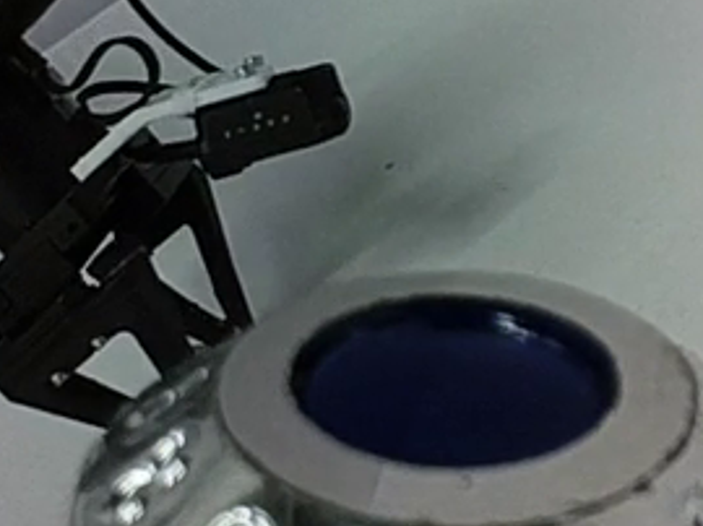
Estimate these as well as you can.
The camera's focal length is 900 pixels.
Q: Would you say the point at (170, 191) or the point at (360, 63) is farther from the camera? Use a full sentence.
A: Comparing the point at (170, 191) with the point at (360, 63), the object at greater depth is the point at (360, 63).
Q: How far does the point at (480, 196) lie from the point of view of this shot (centimeters)? Use a full sentence.
A: The range from the camera to the point at (480, 196) is 43.2 cm.
Q: Is the point at (365, 201) farther from the camera than the point at (141, 157), or is it the other way around? Use a full sentence.
A: Measured from the camera, the farther of the point at (365, 201) and the point at (141, 157) is the point at (365, 201).
Q: Tell me: the point at (493, 246) or the point at (571, 1), which is nearer the camera? Use a full sentence.
A: In the comparison between the point at (493, 246) and the point at (571, 1), the closer to the camera is the point at (493, 246).
Q: how far between the point at (141, 157) and the point at (360, 63)
Report lengths in centimeters. Use a full sentence.
A: Taking depth into account, the point at (141, 157) and the point at (360, 63) are 25.9 cm apart.
Q: Can you estimate how far the point at (493, 246) is from the point at (365, 201) (centimeters)? Use a full sentence.
A: The point at (493, 246) lies at a distance from the point at (365, 201) of about 7.6 cm.
